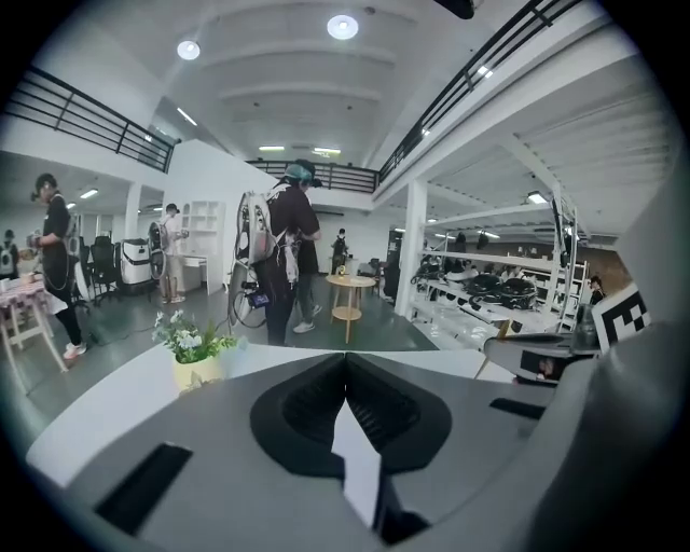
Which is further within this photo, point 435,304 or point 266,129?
point 266,129

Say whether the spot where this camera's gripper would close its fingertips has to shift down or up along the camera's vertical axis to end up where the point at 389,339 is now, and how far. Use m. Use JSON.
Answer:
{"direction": "down", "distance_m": 0.920}

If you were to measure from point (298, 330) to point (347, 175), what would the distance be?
5.550 meters

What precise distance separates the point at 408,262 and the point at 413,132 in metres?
3.394

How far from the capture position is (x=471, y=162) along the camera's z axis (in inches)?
84.39

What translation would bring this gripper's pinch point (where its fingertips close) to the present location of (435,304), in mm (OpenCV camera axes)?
(1732, 553, 2770)

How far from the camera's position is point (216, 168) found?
314.1 cm

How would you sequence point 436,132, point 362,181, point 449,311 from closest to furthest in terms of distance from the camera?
1. point 436,132
2. point 449,311
3. point 362,181

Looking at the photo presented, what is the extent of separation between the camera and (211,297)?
313.3 centimetres

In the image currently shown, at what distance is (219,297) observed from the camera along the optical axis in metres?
3.219

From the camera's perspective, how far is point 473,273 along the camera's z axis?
1.933 meters

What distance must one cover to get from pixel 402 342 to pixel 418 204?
97.12 inches

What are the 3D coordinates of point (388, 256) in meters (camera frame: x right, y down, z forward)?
(1.892, -0.731, 6.832)

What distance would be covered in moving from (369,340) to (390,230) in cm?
553.4

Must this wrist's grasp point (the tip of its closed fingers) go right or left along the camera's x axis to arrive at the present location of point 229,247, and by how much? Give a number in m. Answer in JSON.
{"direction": "left", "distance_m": 2.958}

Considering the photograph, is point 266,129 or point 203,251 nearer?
point 203,251

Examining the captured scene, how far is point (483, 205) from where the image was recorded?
3.671 meters

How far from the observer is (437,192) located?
3428mm

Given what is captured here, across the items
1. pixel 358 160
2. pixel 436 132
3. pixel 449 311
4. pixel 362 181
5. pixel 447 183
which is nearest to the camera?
pixel 436 132

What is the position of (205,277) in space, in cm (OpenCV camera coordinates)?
(-388.3, 12.8, 376.7)

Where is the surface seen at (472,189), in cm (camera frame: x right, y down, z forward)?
(311.9, -204.4, 311.4)

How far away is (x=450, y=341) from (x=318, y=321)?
2.251 meters

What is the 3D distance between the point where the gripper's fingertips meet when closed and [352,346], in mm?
2097

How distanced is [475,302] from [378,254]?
547.8cm

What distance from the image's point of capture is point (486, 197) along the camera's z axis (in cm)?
333.2

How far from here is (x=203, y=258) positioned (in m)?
2.972

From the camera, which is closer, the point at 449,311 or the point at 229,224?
the point at 449,311
